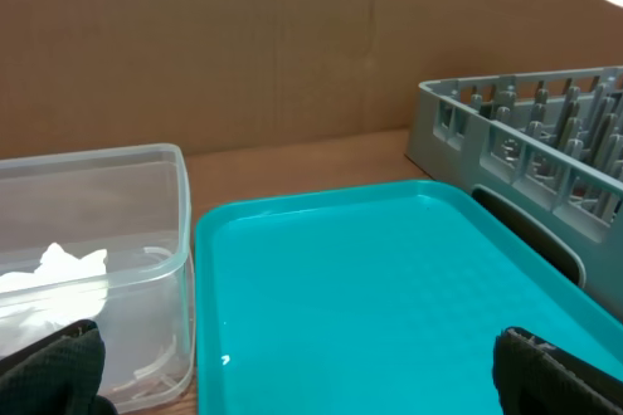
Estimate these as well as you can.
For alignment with the square grey plastic dish rack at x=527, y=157, what lateral step should the arm take?
A) right by 22 centimeters
B) left by 22 centimeters
A)
Along the approach axis only, how far from the fingertips to the square grey plastic dish rack?
A) 14 centimeters
B) 30 centimeters
B)
